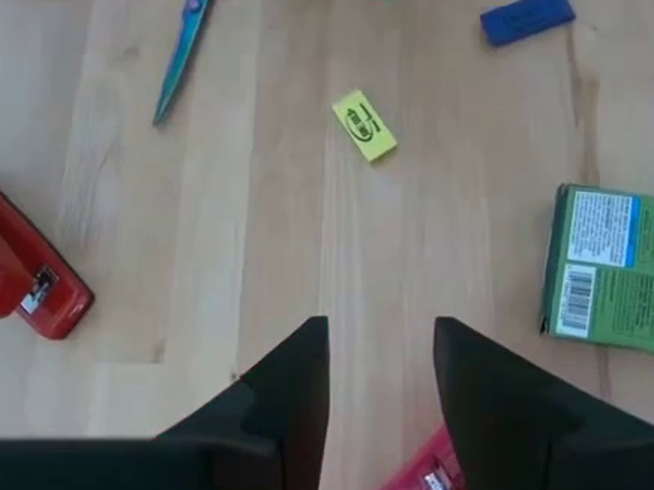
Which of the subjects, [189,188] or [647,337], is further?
[189,188]

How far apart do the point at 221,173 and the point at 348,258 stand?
0.330 ft

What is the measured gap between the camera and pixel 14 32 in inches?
15.30

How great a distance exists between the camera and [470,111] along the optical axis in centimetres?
27.5

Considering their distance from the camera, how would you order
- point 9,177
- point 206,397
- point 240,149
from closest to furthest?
point 206,397, point 240,149, point 9,177

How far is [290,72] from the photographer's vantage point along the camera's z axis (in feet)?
1.03

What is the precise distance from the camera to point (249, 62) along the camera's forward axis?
0.32 metres

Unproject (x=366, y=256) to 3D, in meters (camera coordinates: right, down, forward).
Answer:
(0.022, 0.007, 0.270)

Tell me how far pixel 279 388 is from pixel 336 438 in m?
0.20

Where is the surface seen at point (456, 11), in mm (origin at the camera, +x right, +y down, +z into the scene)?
(78, -141, 293)

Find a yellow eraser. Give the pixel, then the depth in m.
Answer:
(365, 126), 0.283 m

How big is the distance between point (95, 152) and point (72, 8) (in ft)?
0.43

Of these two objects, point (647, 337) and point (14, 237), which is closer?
point (647, 337)

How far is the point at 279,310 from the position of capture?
27.5 cm

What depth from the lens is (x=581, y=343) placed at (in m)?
0.23

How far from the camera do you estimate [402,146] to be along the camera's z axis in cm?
28.0

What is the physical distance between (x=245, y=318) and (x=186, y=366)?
4.4cm

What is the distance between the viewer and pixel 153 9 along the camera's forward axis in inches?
14.02
